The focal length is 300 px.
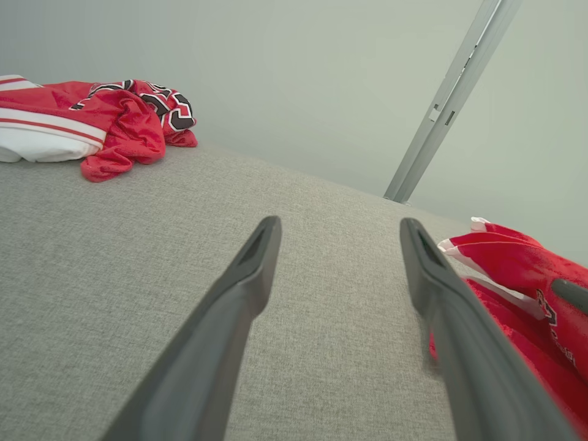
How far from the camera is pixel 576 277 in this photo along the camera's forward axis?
20.4 cm

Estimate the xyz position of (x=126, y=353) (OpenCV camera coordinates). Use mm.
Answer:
(-97, 77, 184)

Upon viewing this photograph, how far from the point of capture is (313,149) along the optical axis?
72.9 cm

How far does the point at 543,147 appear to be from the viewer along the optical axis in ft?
2.20

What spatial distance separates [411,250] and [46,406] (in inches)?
7.59

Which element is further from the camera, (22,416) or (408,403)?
(408,403)

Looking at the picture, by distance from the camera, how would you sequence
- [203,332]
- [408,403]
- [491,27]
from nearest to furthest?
[203,332], [408,403], [491,27]

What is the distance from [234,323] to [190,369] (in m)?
0.01

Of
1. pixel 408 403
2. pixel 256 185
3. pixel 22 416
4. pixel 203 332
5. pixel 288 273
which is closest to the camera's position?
pixel 203 332

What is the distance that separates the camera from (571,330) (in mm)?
180

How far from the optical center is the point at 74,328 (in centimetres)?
18.7

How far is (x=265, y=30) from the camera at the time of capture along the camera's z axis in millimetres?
600

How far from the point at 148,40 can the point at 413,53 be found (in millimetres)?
558

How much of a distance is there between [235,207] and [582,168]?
90.5cm

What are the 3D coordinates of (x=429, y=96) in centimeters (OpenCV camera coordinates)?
(30.7, -28.4, 63.8)

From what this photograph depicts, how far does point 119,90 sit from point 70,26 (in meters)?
0.48

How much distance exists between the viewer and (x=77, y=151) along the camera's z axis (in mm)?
299

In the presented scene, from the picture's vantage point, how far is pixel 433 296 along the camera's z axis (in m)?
0.08

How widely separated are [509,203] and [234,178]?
77.5 cm

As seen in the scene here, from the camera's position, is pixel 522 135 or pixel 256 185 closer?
pixel 256 185

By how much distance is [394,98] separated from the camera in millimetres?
647

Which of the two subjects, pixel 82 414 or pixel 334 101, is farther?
pixel 334 101

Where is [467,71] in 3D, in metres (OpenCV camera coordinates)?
(0.384, -0.333, 0.607)
